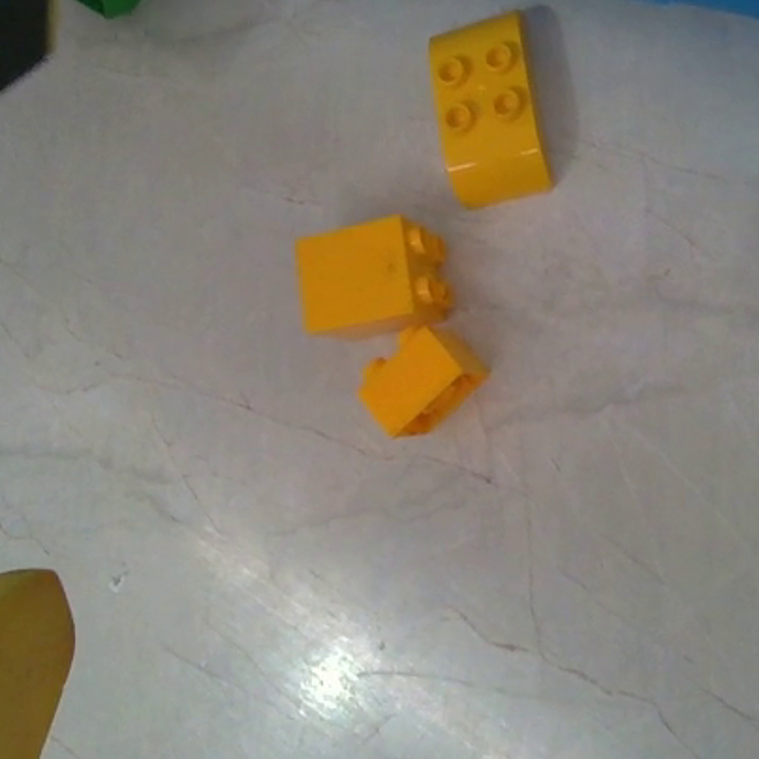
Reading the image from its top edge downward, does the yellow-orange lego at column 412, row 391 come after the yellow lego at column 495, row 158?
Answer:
Yes
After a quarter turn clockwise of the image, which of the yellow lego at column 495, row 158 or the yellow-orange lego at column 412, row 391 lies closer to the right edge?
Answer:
The yellow lego
